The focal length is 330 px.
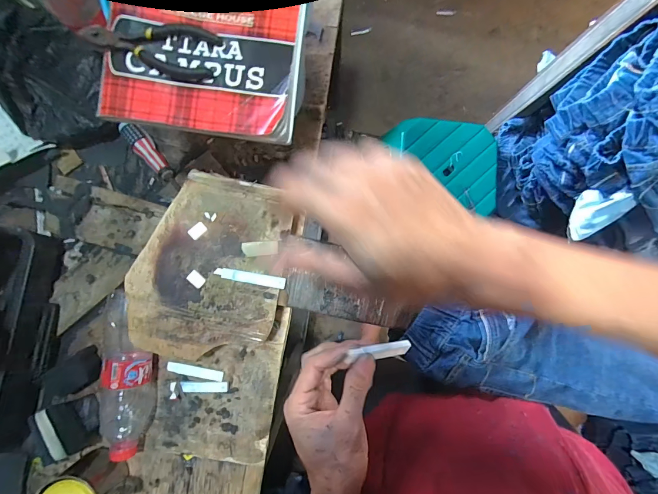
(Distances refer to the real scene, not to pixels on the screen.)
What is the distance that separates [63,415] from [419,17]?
72.66 inches

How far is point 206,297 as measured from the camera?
0.436m

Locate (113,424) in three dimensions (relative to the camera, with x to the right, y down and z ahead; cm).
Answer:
(-29.6, 24.4, 45.4)

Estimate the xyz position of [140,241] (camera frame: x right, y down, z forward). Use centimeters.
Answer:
(-26.4, -0.7, 46.4)

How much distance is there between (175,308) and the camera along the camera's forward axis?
1.419ft

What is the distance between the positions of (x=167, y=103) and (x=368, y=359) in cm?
29.6

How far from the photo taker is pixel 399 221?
0.193m

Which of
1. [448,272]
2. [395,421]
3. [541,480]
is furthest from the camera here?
[395,421]

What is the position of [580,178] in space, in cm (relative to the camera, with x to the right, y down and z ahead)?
(51.4, -13.9, 66.6)

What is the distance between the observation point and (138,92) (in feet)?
0.989

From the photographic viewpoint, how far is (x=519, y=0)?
5.113ft

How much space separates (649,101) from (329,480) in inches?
26.15

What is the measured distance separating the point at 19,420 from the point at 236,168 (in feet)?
1.477

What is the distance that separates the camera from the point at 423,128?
90.2cm

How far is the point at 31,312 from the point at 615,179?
94.0cm

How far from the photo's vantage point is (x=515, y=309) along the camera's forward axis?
0.187 meters

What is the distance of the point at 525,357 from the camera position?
430mm

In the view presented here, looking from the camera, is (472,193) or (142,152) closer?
(142,152)

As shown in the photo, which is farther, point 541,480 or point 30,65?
point 30,65

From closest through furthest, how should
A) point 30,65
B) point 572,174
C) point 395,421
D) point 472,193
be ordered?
1. point 395,421
2. point 30,65
3. point 572,174
4. point 472,193

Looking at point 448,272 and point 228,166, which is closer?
point 448,272

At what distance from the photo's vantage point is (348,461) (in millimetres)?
270

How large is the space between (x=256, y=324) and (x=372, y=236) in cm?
29.5
